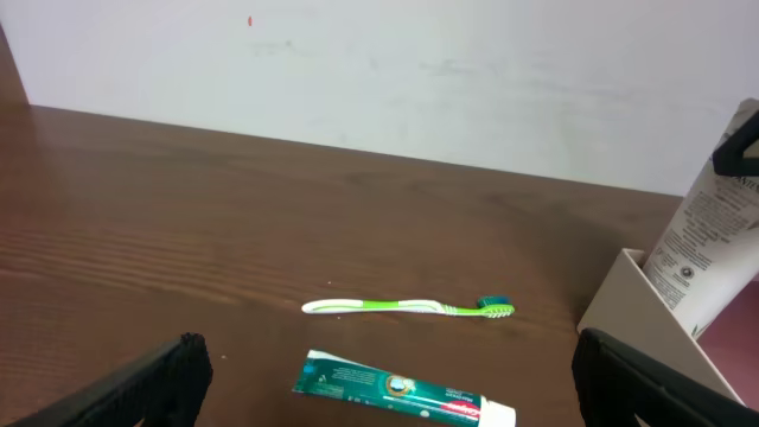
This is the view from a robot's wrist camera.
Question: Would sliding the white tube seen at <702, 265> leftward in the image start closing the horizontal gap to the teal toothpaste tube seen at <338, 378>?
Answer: yes

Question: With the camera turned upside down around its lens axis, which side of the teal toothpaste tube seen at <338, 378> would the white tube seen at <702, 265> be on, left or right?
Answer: left

